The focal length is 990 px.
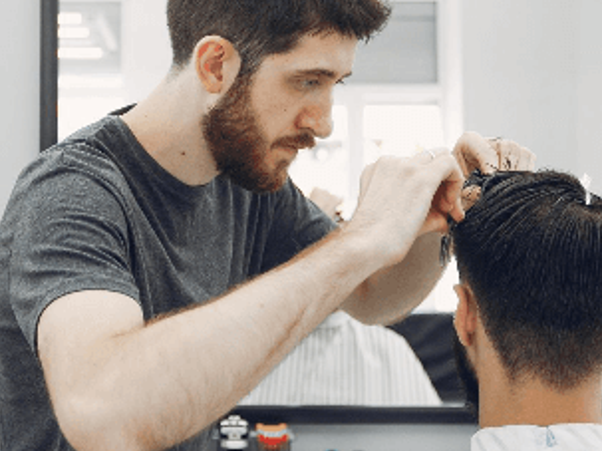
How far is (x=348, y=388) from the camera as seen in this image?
2267mm

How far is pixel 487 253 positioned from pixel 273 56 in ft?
1.21

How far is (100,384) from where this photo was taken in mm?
930

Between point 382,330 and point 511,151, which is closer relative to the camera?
point 511,151

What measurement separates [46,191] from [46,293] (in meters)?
0.16

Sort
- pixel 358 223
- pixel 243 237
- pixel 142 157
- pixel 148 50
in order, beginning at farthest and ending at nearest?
pixel 148 50, pixel 243 237, pixel 142 157, pixel 358 223

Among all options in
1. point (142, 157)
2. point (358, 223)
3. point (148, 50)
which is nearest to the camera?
point (358, 223)

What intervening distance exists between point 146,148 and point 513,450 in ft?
2.04

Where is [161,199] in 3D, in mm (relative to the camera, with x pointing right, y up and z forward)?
(-184, 34, 1294)

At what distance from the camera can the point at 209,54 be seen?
4.06 feet

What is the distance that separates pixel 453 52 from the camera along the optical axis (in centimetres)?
224

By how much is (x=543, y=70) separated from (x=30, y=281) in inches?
59.8

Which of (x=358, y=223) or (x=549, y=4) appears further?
(x=549, y=4)

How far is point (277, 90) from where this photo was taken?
125 cm

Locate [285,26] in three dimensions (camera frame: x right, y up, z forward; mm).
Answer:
(-20, 249, 1232)

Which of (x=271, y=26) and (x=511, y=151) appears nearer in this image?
(x=271, y=26)

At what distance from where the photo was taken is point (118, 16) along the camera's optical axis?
7.01 ft

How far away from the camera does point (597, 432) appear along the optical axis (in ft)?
4.40

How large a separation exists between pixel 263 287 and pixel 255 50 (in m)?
0.37

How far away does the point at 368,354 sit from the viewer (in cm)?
226

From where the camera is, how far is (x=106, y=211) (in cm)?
113

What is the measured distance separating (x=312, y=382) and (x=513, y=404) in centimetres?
96

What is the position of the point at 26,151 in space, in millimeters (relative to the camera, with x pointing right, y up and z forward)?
(-614, 164, 2159)
